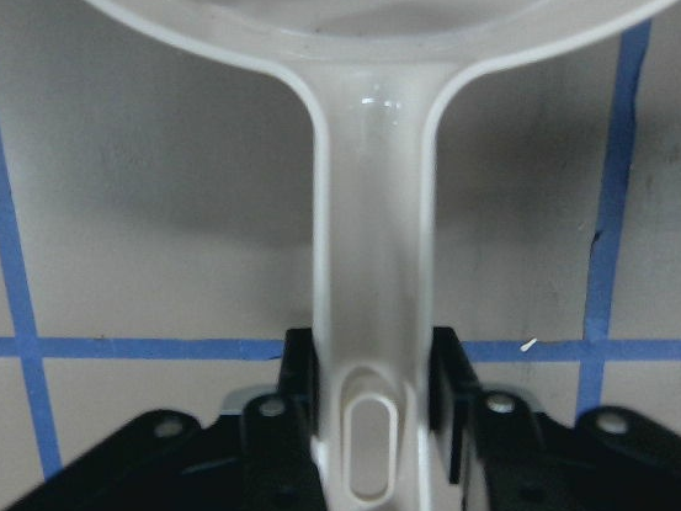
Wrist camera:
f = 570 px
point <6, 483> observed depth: 25.6 centimeters
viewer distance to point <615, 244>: 22.5 centimeters
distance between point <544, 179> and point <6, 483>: 26.7 centimeters
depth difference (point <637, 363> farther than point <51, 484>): 15.1 centimeters
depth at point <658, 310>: 23.2 centimeters
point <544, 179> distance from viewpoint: 21.9 centimeters
